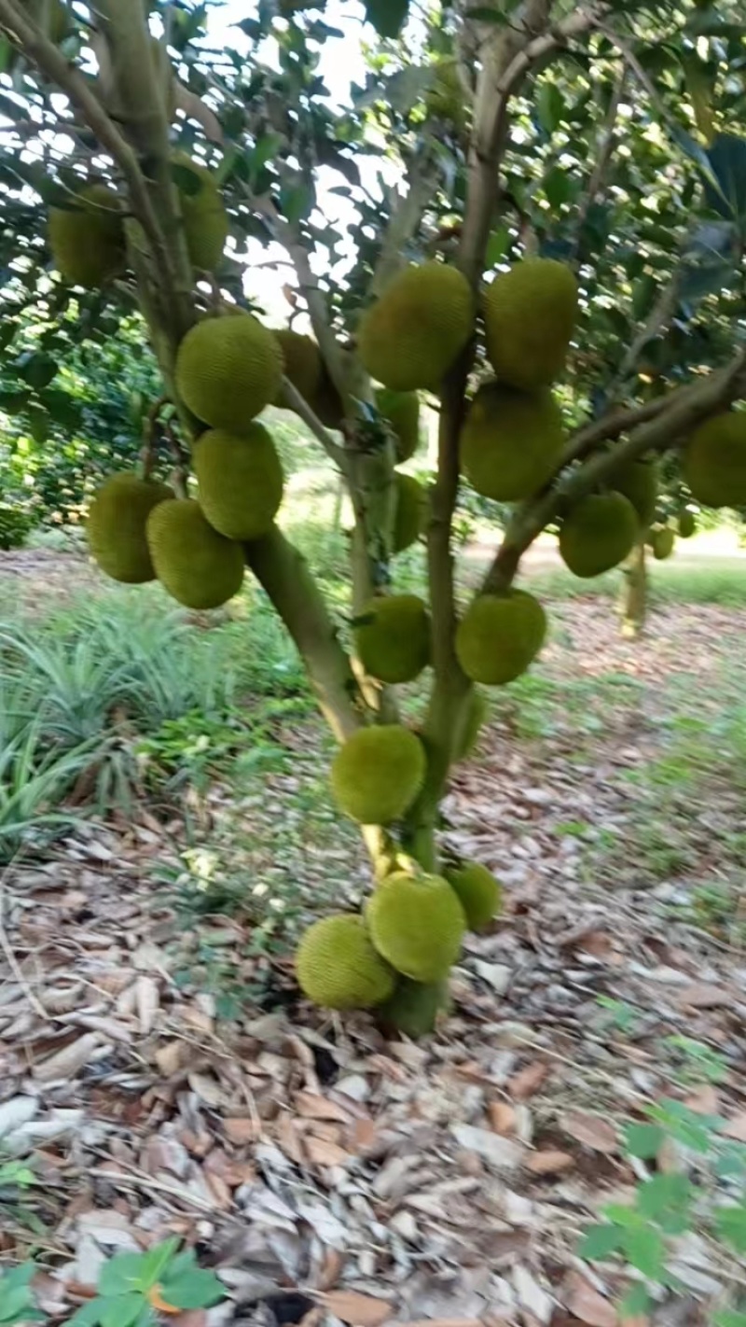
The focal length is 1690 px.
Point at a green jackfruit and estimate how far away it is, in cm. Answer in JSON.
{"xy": [531, 321], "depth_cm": 396.6}
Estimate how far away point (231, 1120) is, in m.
4.722
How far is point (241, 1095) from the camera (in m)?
4.826
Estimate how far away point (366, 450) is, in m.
4.703
